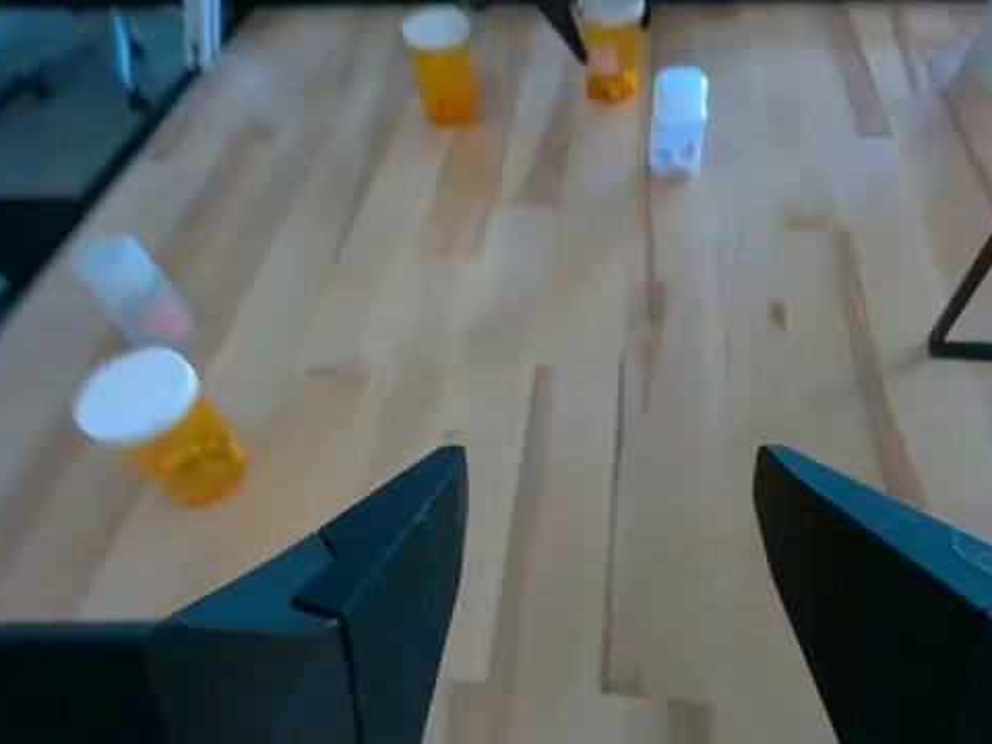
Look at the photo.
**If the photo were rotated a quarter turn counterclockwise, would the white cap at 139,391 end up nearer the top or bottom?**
bottom

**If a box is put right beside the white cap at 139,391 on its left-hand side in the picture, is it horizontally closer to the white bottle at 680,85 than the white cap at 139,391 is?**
no

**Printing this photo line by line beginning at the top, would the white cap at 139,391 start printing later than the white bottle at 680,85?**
yes

